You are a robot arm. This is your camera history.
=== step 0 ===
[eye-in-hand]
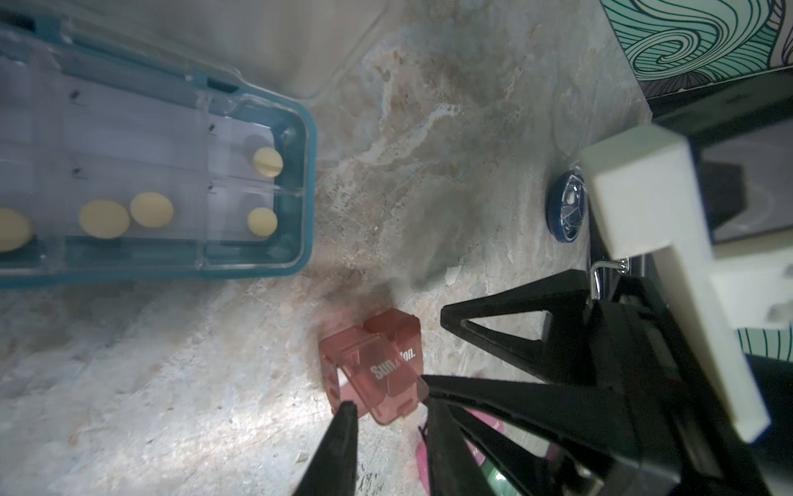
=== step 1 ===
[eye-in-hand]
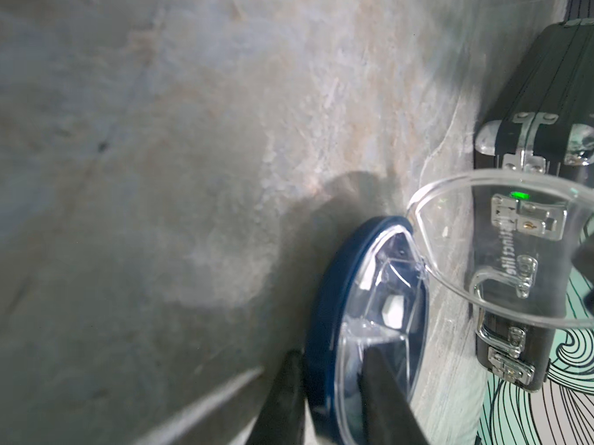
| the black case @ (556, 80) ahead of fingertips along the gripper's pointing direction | 0.153 m. |
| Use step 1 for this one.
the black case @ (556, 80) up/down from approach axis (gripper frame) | Up: 0.058 m. |
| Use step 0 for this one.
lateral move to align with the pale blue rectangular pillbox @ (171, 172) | Left: 0.080 m. |
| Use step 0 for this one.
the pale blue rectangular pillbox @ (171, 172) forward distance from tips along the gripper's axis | 0.040 m. |
